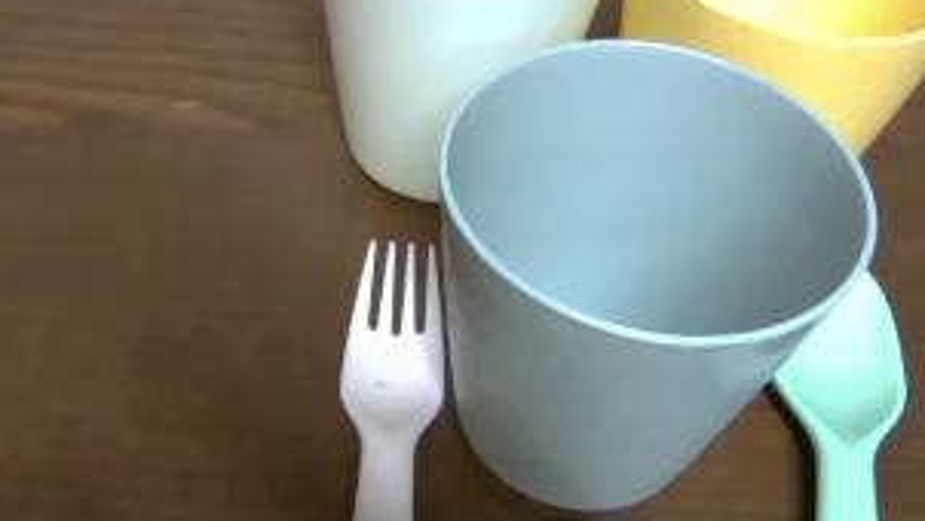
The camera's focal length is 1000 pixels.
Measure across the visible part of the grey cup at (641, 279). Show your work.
Actual size ≈ 7.4 cm
Opposite edges: (460, 109), (759, 390)
Apparent size = √((759 - 460)² + (390 - 109)²) = 410 px
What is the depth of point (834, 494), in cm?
21.9
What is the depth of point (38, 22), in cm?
34.7
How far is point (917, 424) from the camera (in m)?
0.242
